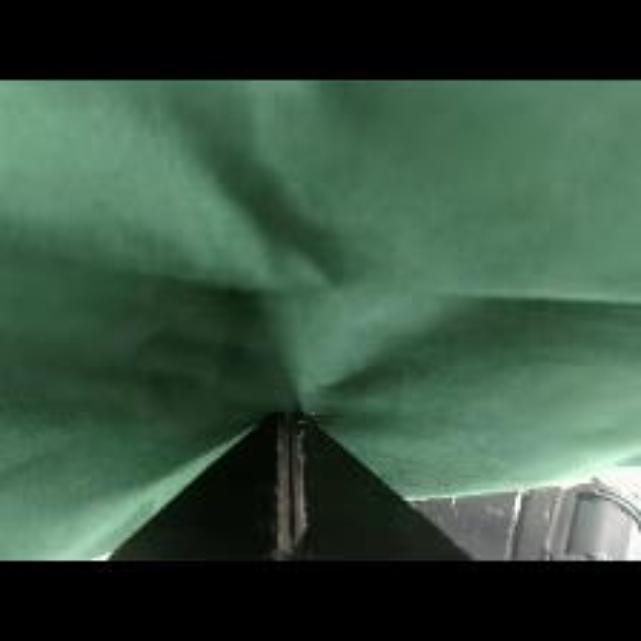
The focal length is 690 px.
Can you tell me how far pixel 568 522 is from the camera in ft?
1.319
